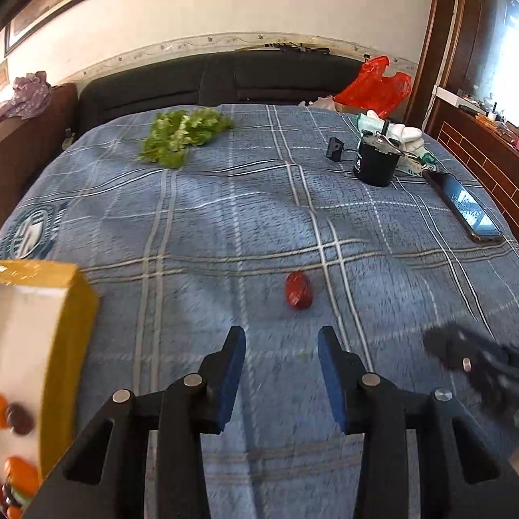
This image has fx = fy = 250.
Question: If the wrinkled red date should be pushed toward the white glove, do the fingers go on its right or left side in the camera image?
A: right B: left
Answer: B

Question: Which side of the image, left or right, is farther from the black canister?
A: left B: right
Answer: A

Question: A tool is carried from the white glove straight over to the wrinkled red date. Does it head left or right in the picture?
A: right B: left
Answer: B

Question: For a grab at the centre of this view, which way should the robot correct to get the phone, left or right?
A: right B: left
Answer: A

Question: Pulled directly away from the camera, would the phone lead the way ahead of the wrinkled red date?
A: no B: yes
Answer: B

